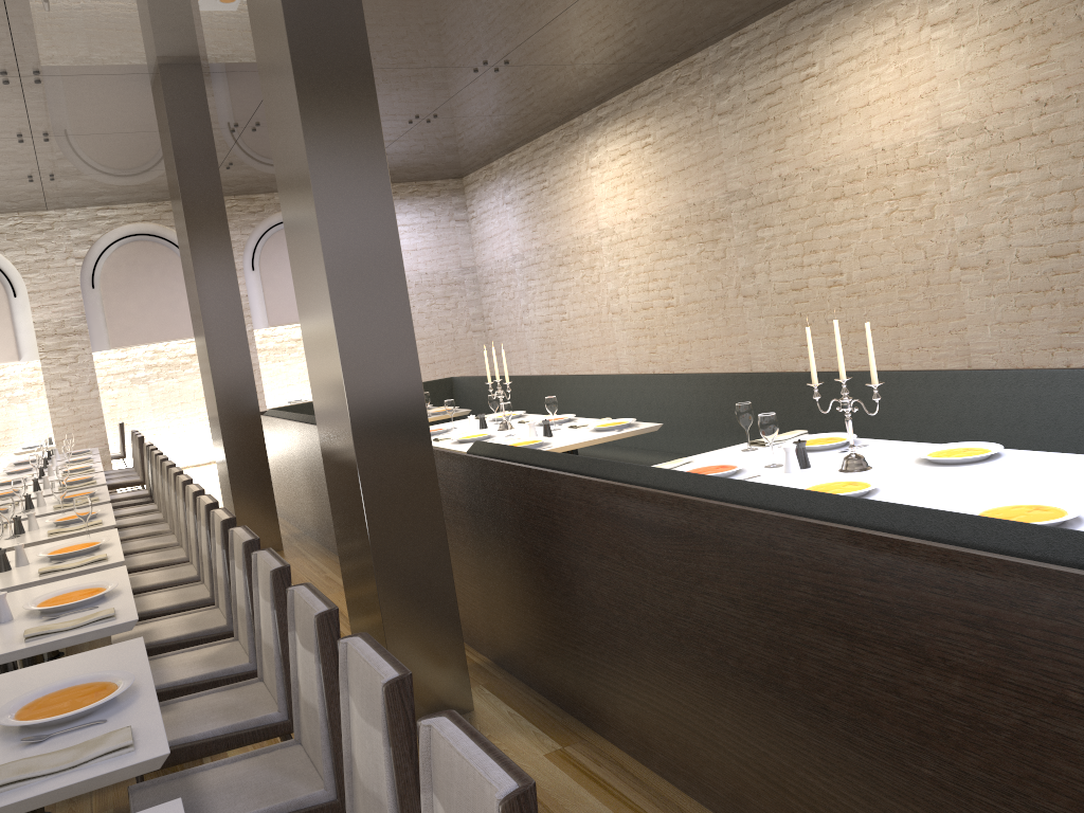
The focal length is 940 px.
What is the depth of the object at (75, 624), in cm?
316.2
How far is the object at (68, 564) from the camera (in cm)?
417.9
